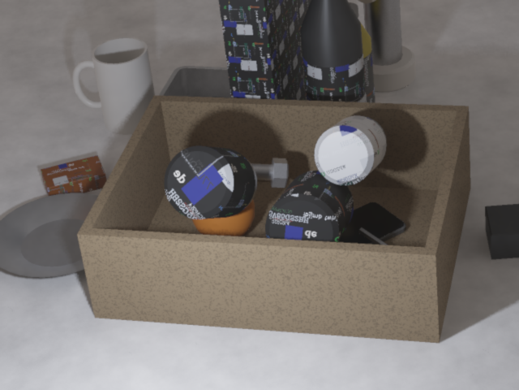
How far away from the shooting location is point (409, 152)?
1.82 metres

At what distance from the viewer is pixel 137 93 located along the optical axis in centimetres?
200.0

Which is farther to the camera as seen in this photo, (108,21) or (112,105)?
(108,21)

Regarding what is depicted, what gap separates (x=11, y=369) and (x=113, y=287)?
0.14m

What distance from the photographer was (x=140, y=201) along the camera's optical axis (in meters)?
1.80

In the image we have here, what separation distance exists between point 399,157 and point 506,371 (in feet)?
1.20

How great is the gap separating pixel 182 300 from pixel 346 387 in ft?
0.72

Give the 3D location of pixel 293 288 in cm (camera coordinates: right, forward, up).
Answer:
(3.8, 160.8, -10.3)

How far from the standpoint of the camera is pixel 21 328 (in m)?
1.70

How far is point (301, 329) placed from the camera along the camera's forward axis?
1.64 metres

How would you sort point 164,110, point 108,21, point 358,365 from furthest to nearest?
point 108,21 → point 164,110 → point 358,365

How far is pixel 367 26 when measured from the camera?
2.02 metres

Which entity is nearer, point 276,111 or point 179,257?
point 179,257

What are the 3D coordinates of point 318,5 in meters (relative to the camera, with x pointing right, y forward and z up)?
(0.072, 1.800, 0.232)

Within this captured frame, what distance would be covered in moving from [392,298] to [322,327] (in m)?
0.09

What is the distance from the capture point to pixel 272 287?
5.296 feet

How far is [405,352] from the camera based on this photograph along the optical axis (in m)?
1.60
